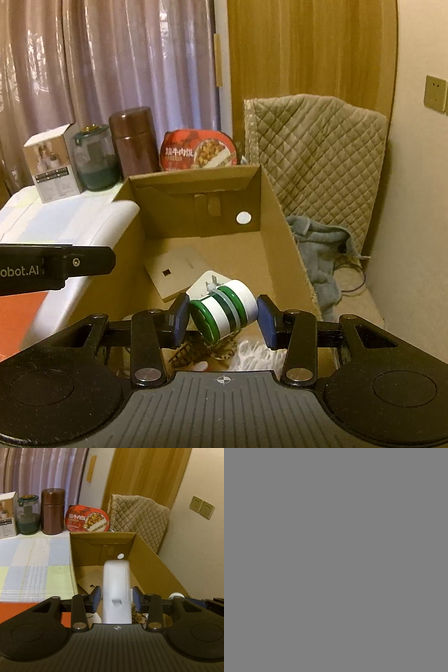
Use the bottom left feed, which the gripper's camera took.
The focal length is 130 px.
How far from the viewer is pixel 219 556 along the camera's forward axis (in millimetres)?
516

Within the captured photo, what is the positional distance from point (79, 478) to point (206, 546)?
1.291 meters

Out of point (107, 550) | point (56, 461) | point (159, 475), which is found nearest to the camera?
point (107, 550)

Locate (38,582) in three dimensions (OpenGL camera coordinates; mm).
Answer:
(-215, -66, -332)

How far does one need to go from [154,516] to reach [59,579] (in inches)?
24.58

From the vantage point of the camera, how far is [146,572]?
37.3cm

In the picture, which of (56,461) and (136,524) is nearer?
(136,524)

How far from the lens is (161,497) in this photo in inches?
28.07

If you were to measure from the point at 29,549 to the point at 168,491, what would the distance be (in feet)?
2.748

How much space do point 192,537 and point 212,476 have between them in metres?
0.421

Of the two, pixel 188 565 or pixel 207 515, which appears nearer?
pixel 207 515

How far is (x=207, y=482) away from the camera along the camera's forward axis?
1.624 feet

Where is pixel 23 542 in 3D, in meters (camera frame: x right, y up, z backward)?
(-0.366, 0.070, -0.440)

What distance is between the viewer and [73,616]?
0.235 ft

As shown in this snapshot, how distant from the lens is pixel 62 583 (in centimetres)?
35.3

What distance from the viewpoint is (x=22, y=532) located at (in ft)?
1.541

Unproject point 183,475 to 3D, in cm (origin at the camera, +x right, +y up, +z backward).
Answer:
(47.8, 57.1, -63.6)

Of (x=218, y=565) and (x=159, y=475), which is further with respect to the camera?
(x=159, y=475)

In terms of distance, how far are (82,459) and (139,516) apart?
37.50 inches

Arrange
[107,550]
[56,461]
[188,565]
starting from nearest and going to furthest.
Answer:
[107,550] → [188,565] → [56,461]

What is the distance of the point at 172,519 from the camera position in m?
0.811

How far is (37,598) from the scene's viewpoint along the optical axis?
0.293m

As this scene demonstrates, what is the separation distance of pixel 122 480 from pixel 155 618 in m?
0.669
